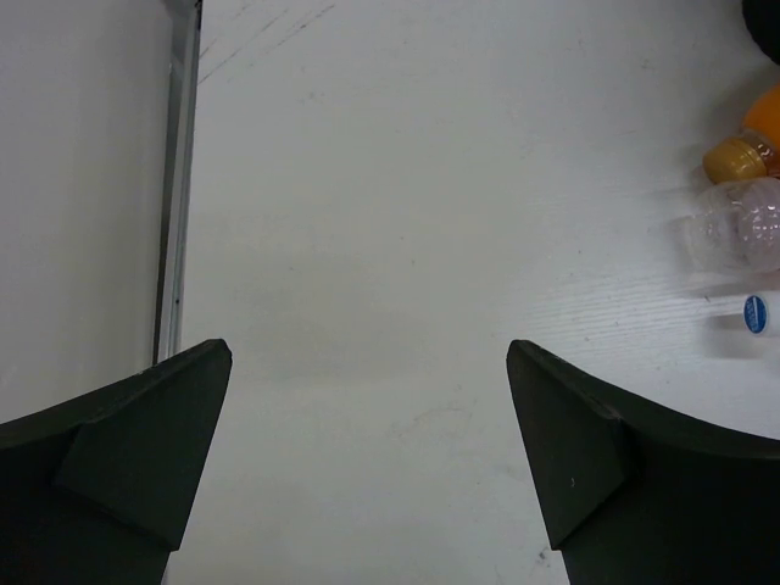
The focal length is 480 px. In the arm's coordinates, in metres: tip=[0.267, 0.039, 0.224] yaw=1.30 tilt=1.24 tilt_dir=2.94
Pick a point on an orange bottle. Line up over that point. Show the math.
Orange bottle: at (748, 155)
Going straight down, the gripper lands at: (442, 418)
Offset right in the image ≈ 0.224 m
Offset up in the image ≈ 0.167 m
Image right, in the arm's axes = (cos(yaw), sin(yaw)) = (cos(1.30), sin(1.30)) = (0.267, 0.964)
Image up, in the arm's axes = (-sin(yaw), cos(yaw)) = (-0.964, 0.267)
Move = offset right × image right + offset up × image up = 0.224 × (0.267, 0.964) + 0.167 × (-0.964, 0.267) = (-0.101, 0.261) m
Target = tip + move = (0.267, 0.039) + (-0.101, 0.261) = (0.166, 0.300) m
Length of the move = √((-0.101)² + 0.261²) = 0.280 m
Already lined up (within 0.02 m)? 0.280 ≥ 0.02, so no
